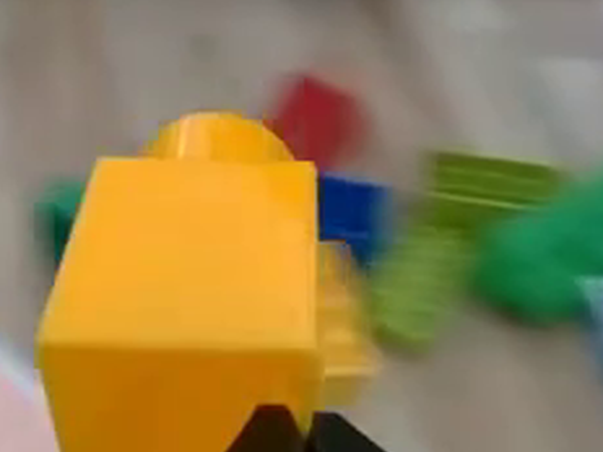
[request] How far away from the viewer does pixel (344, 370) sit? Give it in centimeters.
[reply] It's roughly 29.2 centimeters from the lens.
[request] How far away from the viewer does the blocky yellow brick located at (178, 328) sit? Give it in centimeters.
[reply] It's roughly 10.3 centimeters from the lens.
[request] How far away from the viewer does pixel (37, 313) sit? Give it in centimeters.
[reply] It's roughly 31.0 centimeters from the lens.
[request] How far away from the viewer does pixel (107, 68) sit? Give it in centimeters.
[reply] It's roughly 42.5 centimeters from the lens.
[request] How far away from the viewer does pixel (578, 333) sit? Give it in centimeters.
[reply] It's roughly 34.8 centimeters from the lens.
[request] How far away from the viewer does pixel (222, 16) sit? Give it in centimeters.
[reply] It's roughly 47.3 centimeters from the lens.
